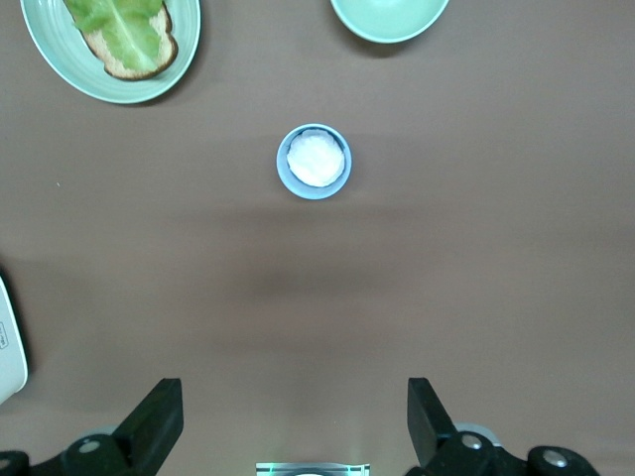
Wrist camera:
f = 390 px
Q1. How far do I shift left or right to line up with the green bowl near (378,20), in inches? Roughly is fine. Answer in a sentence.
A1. Centering the tool tip on the green bowl near (378,20) calls for a sideways translation of 3 in to the right.

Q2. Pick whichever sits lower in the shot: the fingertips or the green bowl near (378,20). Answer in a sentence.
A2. In the shot, the fingertips appear lower than the green bowl near (378,20).

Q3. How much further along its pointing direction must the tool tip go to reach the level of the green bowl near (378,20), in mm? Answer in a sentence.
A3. The gripper's remaining advance to be level with the green bowl near (378,20) is 306 mm.

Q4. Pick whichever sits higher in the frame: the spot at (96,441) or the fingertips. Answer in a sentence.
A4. In the frame, the fingertips appear higher than the spot at (96,441).

